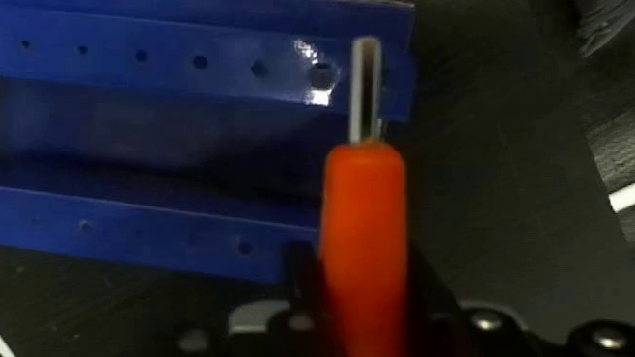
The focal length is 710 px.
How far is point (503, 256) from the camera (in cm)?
39.7
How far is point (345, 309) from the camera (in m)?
0.149
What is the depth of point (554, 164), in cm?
37.8
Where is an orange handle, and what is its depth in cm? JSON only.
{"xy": [364, 236], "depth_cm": 15.0}
